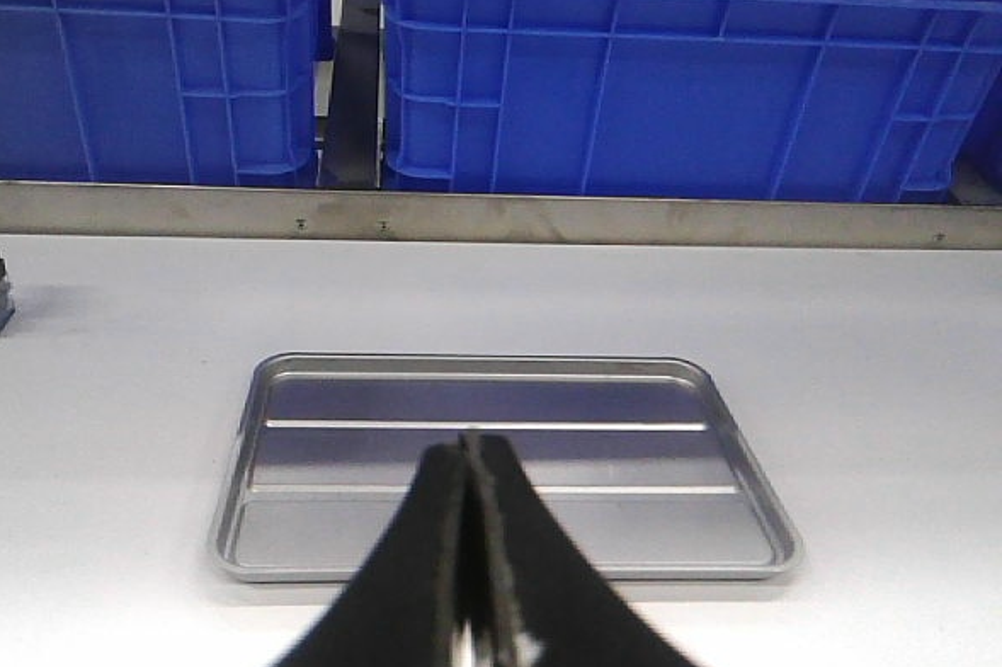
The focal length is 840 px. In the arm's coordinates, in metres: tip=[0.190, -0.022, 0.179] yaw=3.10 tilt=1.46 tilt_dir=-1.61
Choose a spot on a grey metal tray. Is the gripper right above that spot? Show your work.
Grey metal tray: at (628, 473)
Going straight down, the gripper lands: below the picture
Gap right in the picture ≈ 0.077 m
Gap up in the picture ≈ 0.210 m
Picture right, in the arm's axes = (cos(yaw), sin(yaw)) = (cos(3.10), sin(3.10)) = (-0.999, 0.042)
Picture up, in the arm's axes = (-sin(yaw), cos(yaw)) = (-0.042, -0.999)
Move = gap right · picture right + gap up · picture up = 0.077 · (-0.999, 0.042) + 0.210 · (-0.042, -0.999) = (-0.086, -0.207) m
Goal = tip + move = (0.190, -0.022) + (-0.086, -0.207) = (0.104, -0.229) m
Distance to move = √((-0.086)² + (-0.207)²) = 0.224 m
Lined up (within 0.02 m)? 0.224 ≥ 0.02, so no
